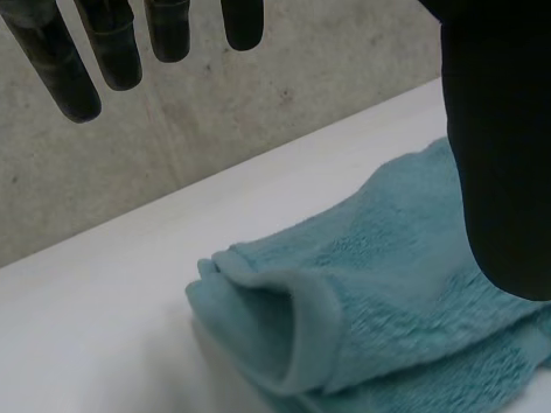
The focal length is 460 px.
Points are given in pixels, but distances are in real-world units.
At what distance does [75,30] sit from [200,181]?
10.41 inches

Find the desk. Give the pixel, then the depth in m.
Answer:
(25,404), 0.313 m

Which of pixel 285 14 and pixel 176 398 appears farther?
pixel 285 14

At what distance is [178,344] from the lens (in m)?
0.333

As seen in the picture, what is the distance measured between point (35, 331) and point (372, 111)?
61.9 cm

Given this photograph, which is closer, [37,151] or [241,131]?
[37,151]

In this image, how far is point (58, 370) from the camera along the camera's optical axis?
0.340 meters

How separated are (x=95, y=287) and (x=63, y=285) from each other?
0.159 feet

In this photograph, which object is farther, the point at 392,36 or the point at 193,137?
the point at 392,36

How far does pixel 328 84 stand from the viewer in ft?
2.608

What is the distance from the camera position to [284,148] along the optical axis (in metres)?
0.727

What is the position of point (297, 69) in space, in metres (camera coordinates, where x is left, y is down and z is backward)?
(-0.035, -0.225, -0.762)

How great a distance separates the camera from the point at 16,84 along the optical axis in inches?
22.57

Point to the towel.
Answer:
(386,288)

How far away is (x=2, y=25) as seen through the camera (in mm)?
556

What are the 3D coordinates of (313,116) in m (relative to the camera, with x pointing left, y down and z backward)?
(-0.064, -0.154, -0.791)

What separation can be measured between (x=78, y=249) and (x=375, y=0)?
2.100 ft

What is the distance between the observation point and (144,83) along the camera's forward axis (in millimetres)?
647

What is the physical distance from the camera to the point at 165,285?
415 mm
